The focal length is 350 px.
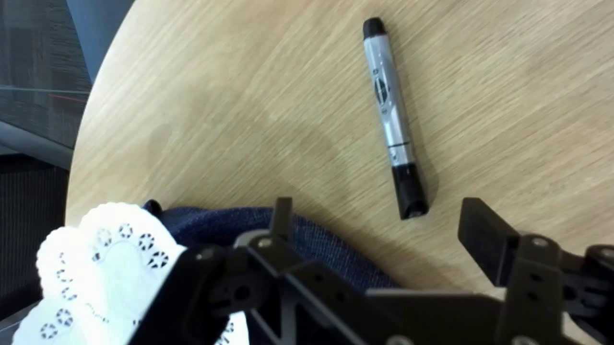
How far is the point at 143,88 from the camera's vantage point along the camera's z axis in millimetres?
319

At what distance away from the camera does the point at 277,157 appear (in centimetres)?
27.3

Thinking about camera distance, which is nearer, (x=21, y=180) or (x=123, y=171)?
(x=123, y=171)

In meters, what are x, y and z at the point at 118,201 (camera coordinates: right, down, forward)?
(-0.196, 0.029, 0.361)

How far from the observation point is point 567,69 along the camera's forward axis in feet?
0.63

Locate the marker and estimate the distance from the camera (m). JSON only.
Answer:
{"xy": [392, 117], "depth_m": 0.221}

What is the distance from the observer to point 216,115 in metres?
0.29

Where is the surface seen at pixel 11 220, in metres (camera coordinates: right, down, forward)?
(-0.622, 0.098, 0.734)

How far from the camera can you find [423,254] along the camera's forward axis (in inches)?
9.49

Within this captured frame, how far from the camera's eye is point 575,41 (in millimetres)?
188

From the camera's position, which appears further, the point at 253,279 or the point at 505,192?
the point at 505,192

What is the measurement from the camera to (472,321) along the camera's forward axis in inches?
3.38

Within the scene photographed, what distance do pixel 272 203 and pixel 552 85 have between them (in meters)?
0.20

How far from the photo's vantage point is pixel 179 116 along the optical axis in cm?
30.6

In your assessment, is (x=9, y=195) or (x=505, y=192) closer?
(x=505, y=192)

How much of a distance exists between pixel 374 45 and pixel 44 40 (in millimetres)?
1835

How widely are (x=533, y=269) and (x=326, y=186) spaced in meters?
0.17

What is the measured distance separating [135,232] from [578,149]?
27.6 centimetres
